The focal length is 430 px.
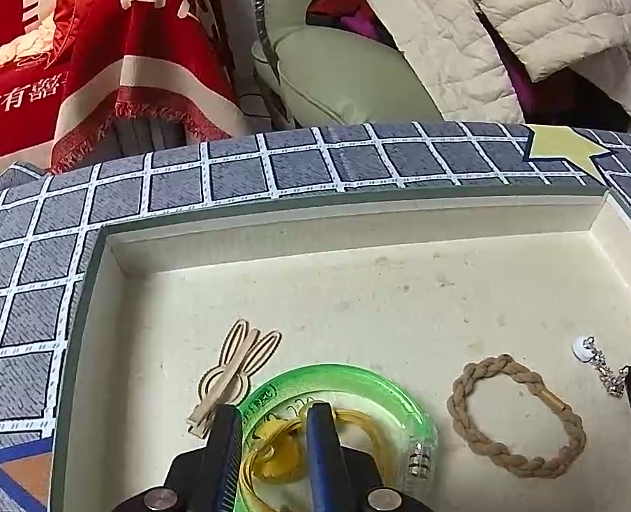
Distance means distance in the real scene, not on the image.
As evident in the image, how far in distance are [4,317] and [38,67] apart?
857mm

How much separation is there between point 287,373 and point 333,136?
7.86 inches

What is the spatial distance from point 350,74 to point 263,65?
24.2 cm

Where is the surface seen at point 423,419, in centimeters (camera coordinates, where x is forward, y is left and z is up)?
(14.3, -3.9, -5.7)

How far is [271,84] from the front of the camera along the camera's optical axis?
27.27 inches

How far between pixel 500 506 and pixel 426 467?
37 millimetres

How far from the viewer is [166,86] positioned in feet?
2.269

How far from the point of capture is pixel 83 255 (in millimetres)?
221

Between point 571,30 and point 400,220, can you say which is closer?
point 400,220

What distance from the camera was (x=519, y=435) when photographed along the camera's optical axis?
0.149m

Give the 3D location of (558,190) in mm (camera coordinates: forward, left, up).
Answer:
(224, -143, 42)

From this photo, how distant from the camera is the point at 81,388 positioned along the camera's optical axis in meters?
0.136

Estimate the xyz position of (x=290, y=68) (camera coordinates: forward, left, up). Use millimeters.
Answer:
(614, 32, 288)

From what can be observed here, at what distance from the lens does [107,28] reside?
1.964ft

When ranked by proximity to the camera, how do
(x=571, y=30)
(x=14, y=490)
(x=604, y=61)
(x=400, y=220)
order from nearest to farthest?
(x=14, y=490)
(x=400, y=220)
(x=571, y=30)
(x=604, y=61)

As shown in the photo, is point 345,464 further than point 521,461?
No

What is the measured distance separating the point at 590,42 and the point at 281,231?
1.721ft

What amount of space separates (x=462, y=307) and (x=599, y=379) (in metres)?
0.080

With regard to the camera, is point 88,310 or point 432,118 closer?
point 88,310

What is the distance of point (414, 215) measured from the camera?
21.6 cm

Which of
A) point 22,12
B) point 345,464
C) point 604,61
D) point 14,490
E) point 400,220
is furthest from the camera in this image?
point 22,12

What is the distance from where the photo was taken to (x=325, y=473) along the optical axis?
0.086m

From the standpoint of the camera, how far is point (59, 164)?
0.672m
